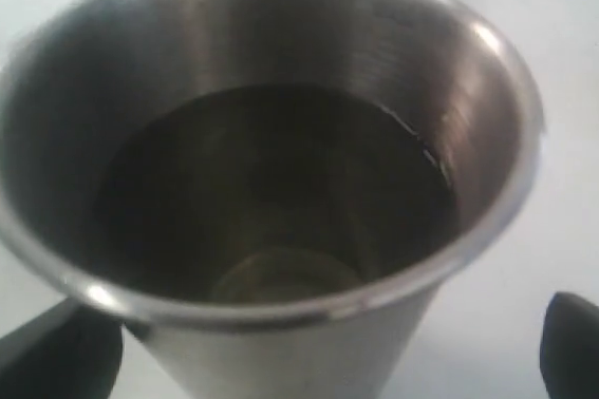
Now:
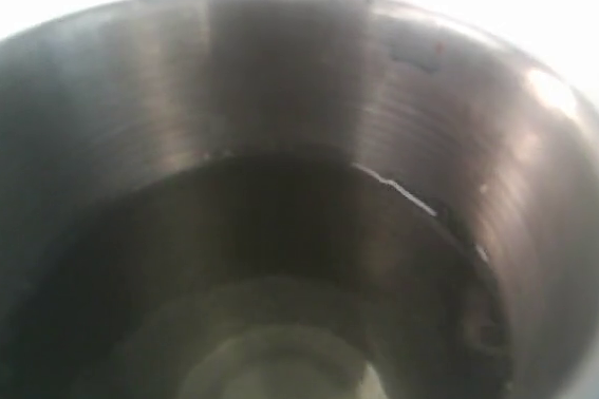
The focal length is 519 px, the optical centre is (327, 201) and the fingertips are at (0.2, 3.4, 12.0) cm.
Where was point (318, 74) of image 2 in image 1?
[317, 24]
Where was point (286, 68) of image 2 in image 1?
[292, 19]
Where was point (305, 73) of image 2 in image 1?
[307, 24]
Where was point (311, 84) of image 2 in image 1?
[311, 33]
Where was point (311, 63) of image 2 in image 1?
[311, 16]
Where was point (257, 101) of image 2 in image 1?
[268, 47]
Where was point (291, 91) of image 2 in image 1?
[295, 38]
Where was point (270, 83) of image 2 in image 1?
[279, 32]
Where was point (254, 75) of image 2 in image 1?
[266, 26]
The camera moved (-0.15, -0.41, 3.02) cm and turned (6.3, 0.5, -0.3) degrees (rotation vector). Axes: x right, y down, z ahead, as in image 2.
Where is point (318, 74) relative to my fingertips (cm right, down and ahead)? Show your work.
Match in image 1: (317, 24)
Lens distortion: small, but there's too little parallax to triangulate reliably
Depth ≈ 10.2 cm
Right of the camera = (x - centre x) × depth / focal length = (318 - 327) × 10.2 / 519 = -0.2 cm
Down from the camera = (y - centre y) × depth / focal length = (74 - 201) × 10.2 / 519 = -2.5 cm
Offset = (right, down, depth) - fingertips = (-0.2, -2.5, 10.2) - (0.2, 3.4, 12.0) = (-0.4, -5.9, -1.8) cm
Between the fingers? no
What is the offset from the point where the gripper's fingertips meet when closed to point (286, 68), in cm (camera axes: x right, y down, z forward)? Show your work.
Match in image 1: (292, 19)
Lens distortion: small, but there's too little parallax to triangulate reliably
Depth ≈ 10.1 cm
Right of the camera = (x - centre x) × depth / focal length = (286 - 327) × 10.1 / 519 = -0.8 cm
Down from the camera = (y - centre y) × depth / focal length = (68 - 201) × 10.1 / 519 = -2.6 cm
Offset = (right, down, depth) - fingertips = (-0.8, -2.6, 10.1) - (0.2, 3.4, 12.0) = (-1.0, -6.0, -1.9) cm
Between the fingers? no
